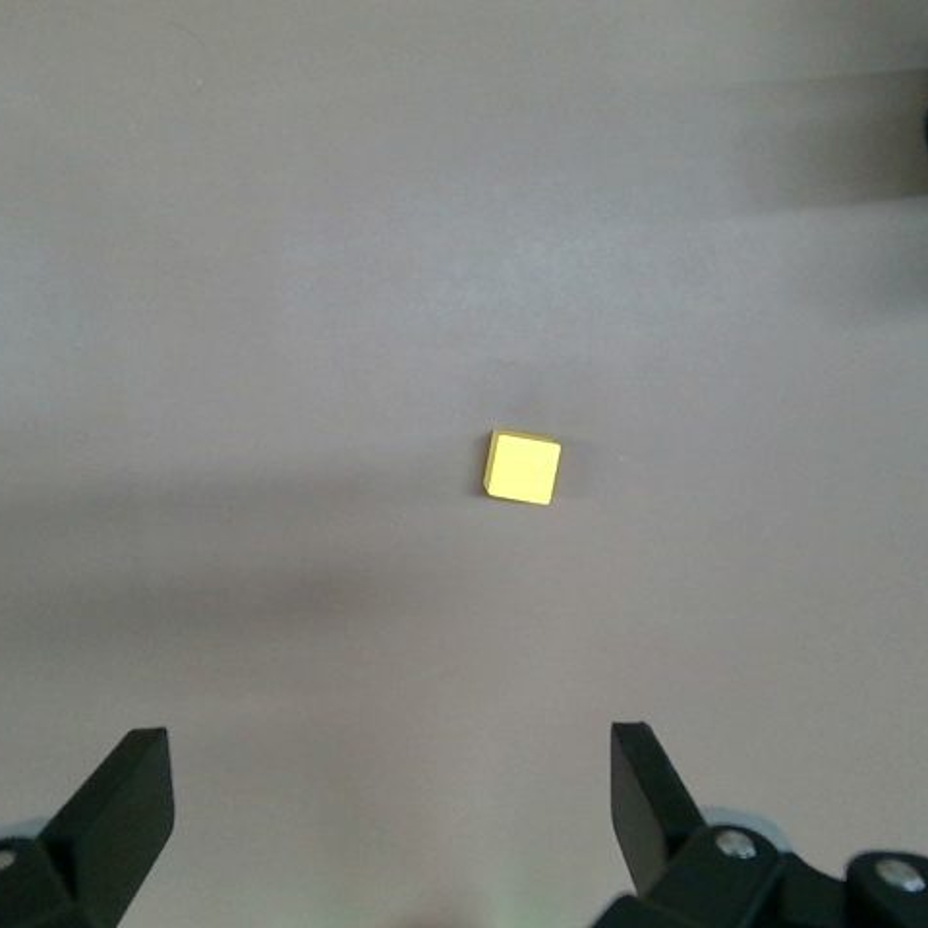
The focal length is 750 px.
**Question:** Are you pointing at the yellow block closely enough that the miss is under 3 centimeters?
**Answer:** no

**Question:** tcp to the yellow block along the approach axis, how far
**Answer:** About 43.2 centimeters, forward only.

